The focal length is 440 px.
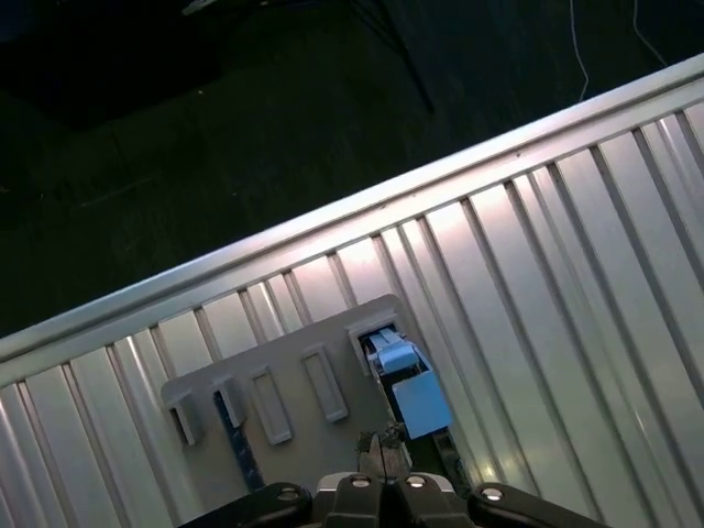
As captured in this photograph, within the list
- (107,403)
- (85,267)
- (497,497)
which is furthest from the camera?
(85,267)

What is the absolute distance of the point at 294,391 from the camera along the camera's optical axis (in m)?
0.34

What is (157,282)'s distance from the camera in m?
0.36

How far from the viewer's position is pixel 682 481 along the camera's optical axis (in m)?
0.35

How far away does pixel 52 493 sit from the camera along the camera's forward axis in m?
0.35

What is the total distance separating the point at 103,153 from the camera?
116.5 centimetres

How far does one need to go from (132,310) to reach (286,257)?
13.6 centimetres

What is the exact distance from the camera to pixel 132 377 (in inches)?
13.94

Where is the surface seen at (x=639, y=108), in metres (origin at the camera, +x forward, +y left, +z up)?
(0.368, -0.247, 0.138)

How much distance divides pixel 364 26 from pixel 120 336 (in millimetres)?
1131

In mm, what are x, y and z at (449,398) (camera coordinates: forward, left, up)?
(356, -81, -105)

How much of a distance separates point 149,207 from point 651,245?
1133mm

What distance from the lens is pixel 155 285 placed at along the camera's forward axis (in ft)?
1.17

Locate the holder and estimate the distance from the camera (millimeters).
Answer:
[287, 375], 346 millimeters

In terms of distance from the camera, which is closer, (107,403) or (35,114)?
(107,403)

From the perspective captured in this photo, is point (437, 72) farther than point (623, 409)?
Yes

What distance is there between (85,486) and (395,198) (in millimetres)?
346

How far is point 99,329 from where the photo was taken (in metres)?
0.36
